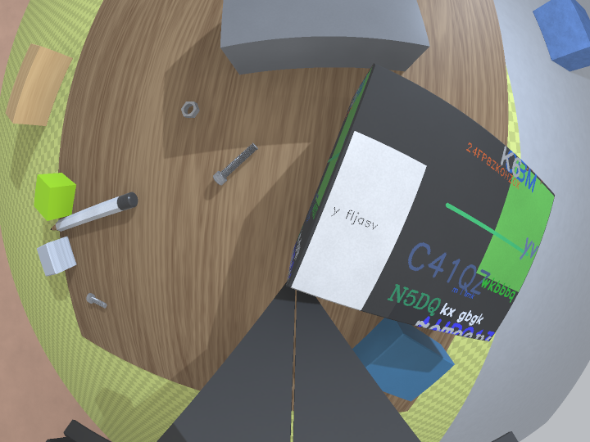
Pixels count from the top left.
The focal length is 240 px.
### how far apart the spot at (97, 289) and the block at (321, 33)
Best guess: 25.3 centimeters.

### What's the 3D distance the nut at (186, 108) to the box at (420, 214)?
The distance is about 14.1 centimeters.

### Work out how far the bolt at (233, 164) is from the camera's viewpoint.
Roughly 12.8 centimeters.

